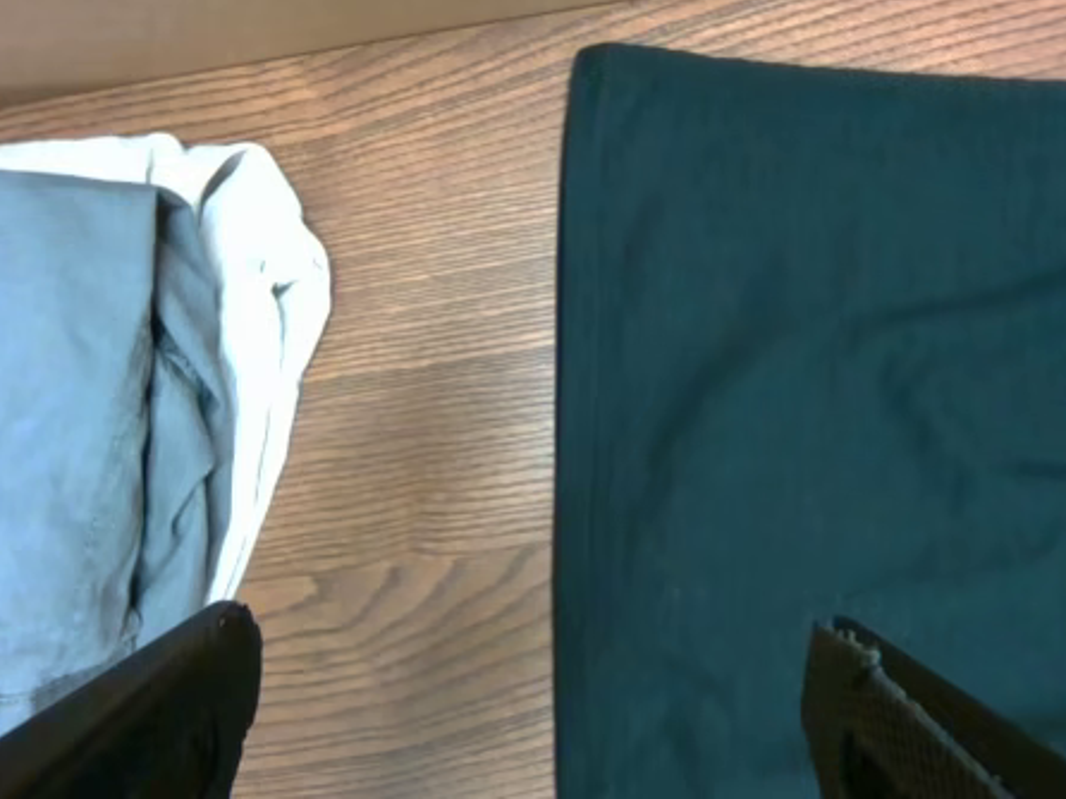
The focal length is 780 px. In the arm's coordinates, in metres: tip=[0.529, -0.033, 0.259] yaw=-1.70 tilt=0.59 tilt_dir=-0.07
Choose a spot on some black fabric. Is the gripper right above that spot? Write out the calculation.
Black fabric: pixel (928, 285)
Going straight down, the gripper lands at: (555, 523)
Gap right in the picture ≈ 0.172 m
Gap up in the picture ≈ 0.110 m
Picture right, in the arm's axes = (cos(yaw), sin(yaw)) = (cos(-1.70), sin(-1.70)) = (-0.129, -0.992)
Picture up, in the arm's axes = (-sin(yaw), cos(yaw)) = (0.992, -0.129)
Move = gap right × picture right + gap up × picture up = 0.172 × (-0.129, -0.992) + 0.110 × (0.992, -0.129) = (0.087, -0.185) m
Target = tip + move = (0.529, -0.033) + (0.087, -0.185) = (0.616, -0.218) m
Length of the move = √(0.087² + (-0.185)²) = 0.204 m
Lined up (within 0.02 m)? 0.204 ≥ 0.02, so no
